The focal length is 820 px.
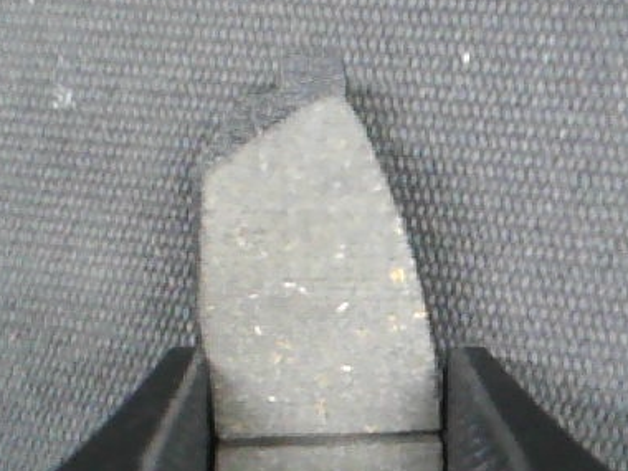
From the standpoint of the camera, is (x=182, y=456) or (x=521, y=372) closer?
(x=182, y=456)

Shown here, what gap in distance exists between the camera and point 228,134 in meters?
0.121

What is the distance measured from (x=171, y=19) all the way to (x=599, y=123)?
7.7cm

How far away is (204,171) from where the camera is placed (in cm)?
11.8

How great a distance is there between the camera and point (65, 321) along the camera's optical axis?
15.3cm

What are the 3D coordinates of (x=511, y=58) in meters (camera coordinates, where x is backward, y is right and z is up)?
(-0.136, 0.033, 0.030)

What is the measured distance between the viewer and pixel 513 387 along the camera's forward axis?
10.3cm

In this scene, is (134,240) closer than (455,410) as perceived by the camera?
No

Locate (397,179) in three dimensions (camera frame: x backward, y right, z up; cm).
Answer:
(-13.9, 1.4, 1.0)

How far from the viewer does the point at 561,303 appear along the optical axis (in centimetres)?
13.5

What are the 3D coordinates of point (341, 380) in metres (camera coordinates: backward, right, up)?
(-0.117, 0.004, -0.021)

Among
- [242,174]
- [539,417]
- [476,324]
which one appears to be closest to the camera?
[539,417]

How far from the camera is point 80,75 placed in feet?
0.496

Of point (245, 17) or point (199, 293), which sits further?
point (245, 17)

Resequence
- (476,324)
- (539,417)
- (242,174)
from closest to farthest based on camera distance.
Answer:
(539,417), (242,174), (476,324)

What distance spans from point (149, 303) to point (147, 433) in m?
0.060

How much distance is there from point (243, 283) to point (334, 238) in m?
0.014

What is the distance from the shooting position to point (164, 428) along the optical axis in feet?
0.304

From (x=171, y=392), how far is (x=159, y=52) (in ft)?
0.235

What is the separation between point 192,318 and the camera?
0.484 ft

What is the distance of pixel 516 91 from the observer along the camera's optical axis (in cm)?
13.6

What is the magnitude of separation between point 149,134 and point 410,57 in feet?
0.161

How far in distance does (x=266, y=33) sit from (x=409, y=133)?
0.031 m
